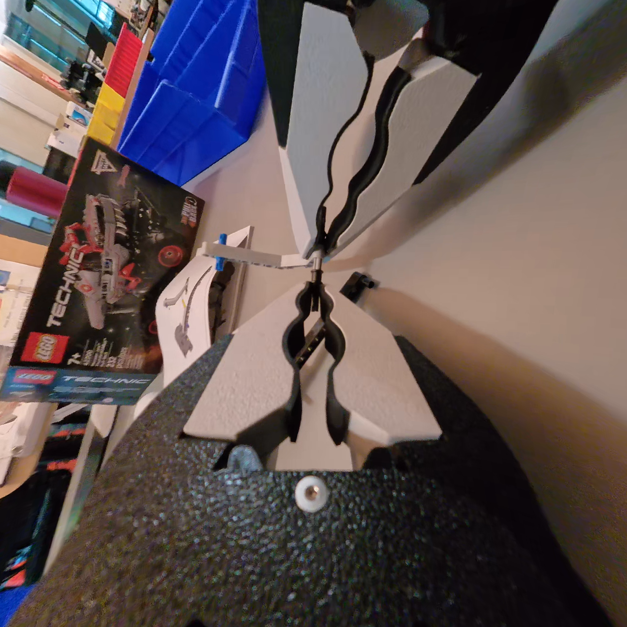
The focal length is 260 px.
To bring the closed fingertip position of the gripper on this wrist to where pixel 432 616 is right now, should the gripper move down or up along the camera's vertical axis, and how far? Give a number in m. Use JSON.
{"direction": "down", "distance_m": 0.057}

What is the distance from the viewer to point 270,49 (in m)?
0.085

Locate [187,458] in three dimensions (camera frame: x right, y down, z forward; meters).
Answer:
(-0.028, 0.033, 0.059)

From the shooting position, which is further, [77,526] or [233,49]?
[233,49]

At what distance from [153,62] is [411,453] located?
70.8 centimetres

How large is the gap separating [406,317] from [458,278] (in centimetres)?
3.3

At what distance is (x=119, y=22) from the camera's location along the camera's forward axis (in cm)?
393.9

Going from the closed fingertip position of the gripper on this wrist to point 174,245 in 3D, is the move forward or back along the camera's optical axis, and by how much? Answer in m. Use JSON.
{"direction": "forward", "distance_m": 0.215}

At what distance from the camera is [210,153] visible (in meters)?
0.386

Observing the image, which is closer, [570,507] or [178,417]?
[178,417]

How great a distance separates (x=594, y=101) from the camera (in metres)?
0.113

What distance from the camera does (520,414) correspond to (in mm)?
105

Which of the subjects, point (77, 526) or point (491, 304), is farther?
point (491, 304)

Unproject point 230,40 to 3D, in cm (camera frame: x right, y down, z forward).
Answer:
(-12.7, -41.9, 40.4)

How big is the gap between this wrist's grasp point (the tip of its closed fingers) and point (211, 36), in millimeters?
504

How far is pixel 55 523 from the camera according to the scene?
1635 mm

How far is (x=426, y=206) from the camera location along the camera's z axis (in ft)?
0.504

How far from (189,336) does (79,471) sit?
0.484 metres

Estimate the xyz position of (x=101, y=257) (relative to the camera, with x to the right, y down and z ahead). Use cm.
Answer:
(-25.0, -6.6, 31.0)

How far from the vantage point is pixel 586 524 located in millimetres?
88

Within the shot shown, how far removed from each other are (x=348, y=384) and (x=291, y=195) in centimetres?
9.3

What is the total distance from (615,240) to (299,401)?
13.1cm

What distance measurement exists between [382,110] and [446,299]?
8.9 centimetres

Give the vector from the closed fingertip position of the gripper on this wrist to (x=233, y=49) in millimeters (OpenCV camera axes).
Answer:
(-94, -293, 154)

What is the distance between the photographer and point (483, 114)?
0.336ft

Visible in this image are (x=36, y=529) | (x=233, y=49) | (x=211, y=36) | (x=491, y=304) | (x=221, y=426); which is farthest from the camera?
(x=36, y=529)

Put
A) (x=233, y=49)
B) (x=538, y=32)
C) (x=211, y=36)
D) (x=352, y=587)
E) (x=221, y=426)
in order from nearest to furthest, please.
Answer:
(x=352, y=587)
(x=221, y=426)
(x=538, y=32)
(x=233, y=49)
(x=211, y=36)
